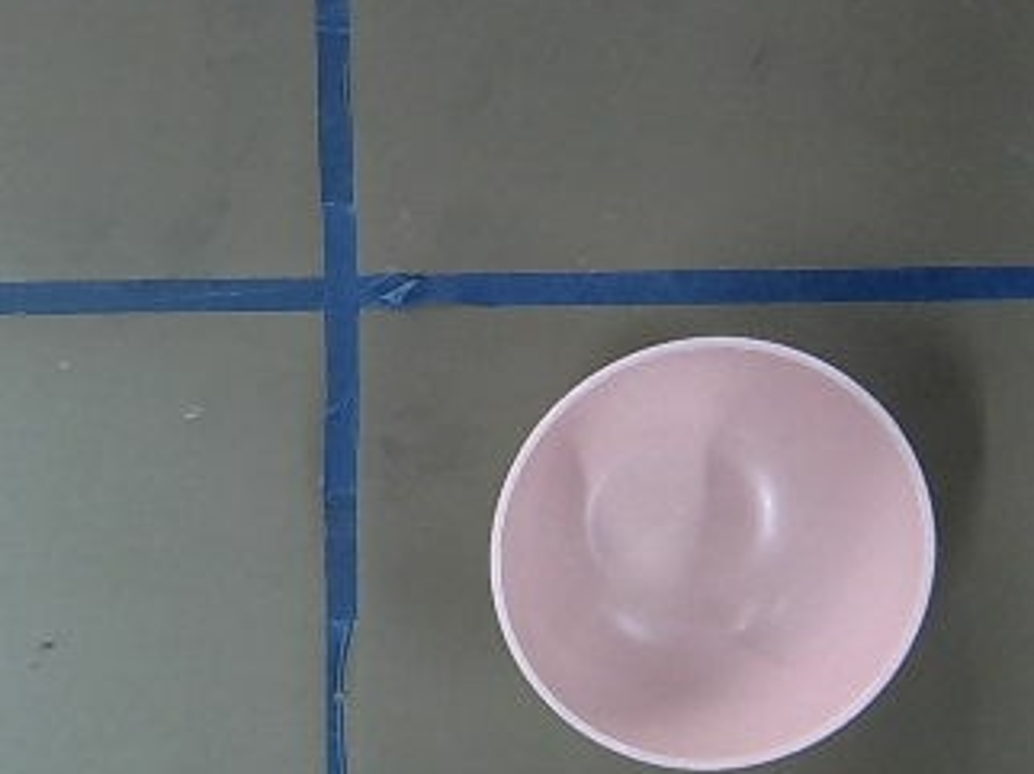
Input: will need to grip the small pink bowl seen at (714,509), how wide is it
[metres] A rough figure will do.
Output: 0.12 m
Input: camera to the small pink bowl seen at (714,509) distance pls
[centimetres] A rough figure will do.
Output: 45 cm
